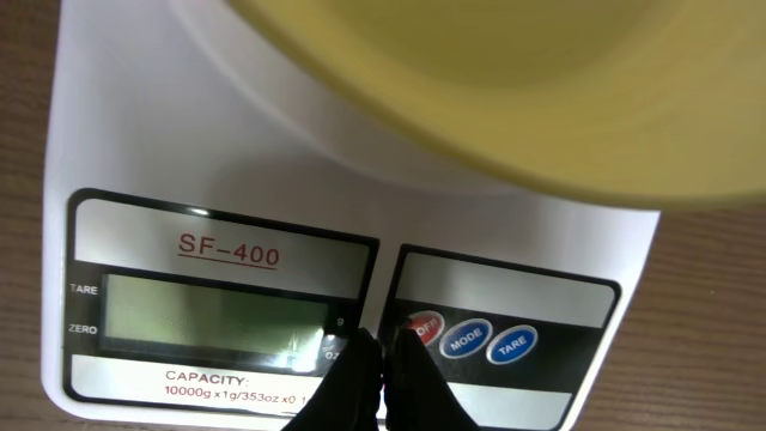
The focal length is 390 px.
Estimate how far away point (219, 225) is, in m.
0.09
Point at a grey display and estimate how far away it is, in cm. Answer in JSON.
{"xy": [216, 314], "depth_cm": 9.3}
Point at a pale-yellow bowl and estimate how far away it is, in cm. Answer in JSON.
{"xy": [503, 72], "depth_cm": 8.6}
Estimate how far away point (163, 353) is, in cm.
9.4
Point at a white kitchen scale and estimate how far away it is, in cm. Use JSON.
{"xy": [239, 180], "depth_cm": 8.5}
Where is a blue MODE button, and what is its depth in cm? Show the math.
Pixel: (466, 338)
Opposite edges: (441, 351), (491, 326)
Size in pixels = √((491 - 441)² + (351 - 326)²) = 56 px
True size ≈ 1.5 cm
Distance = focal length · true size / size in pixels = 390 · 1.5 / 56 = 10.4 cm
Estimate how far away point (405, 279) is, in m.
0.10
